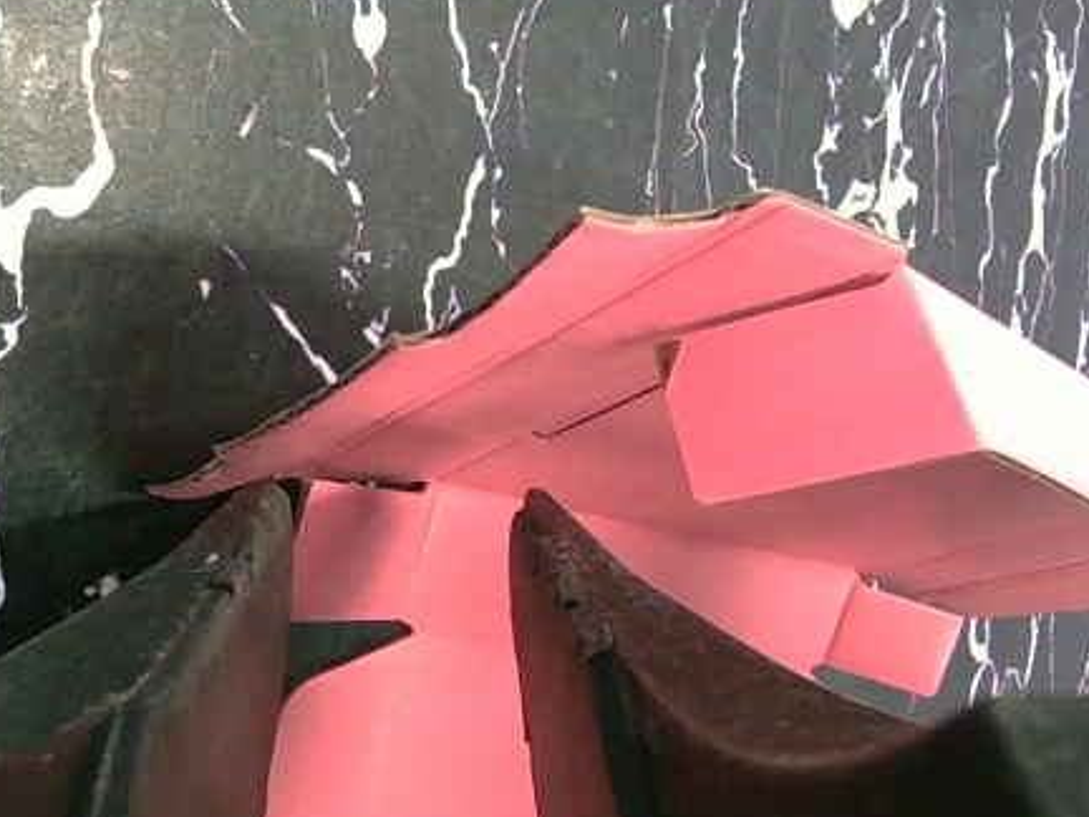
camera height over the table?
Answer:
0.121 metres.
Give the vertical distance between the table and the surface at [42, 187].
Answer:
0.000 metres.
